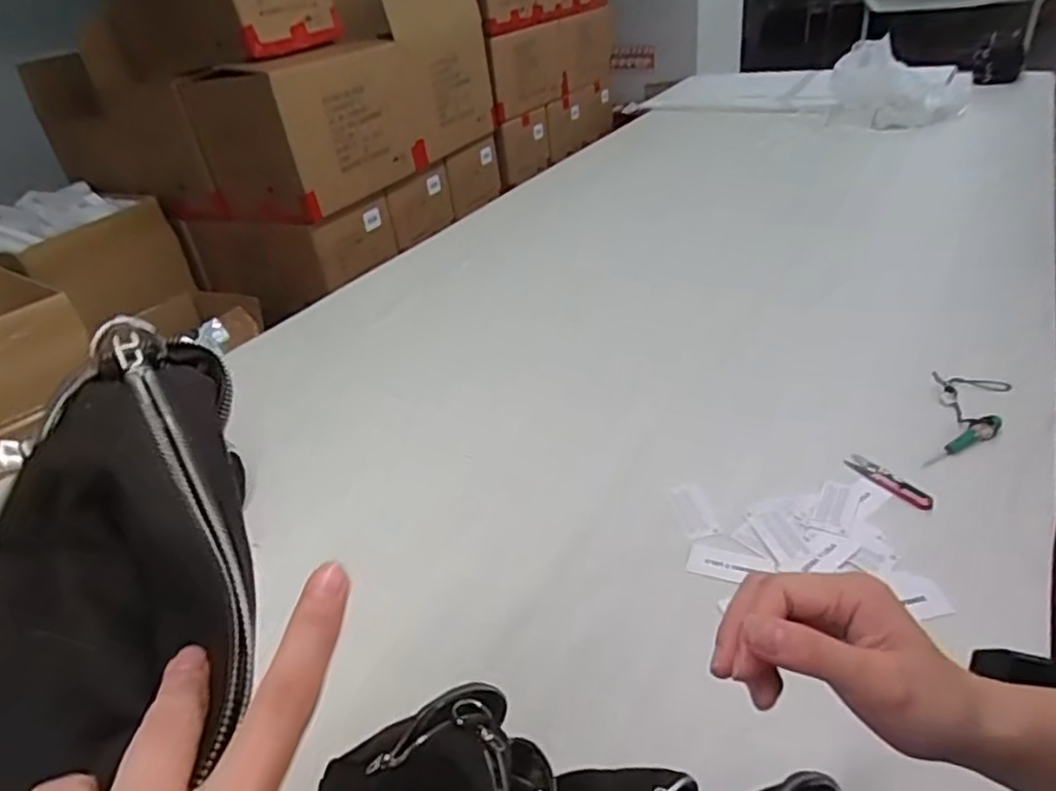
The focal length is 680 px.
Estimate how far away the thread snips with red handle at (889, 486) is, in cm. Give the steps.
Edge pixels: (847, 457), (933, 508)
Physical size ≈ 11.4 cm
Size in pixels = sqrt((933 - 847)^2 + (508 - 457)^2) = 100 px
Distance = focal length * physical size / size in pixels = 680 * 11.4 / 100 = 77.5 cm
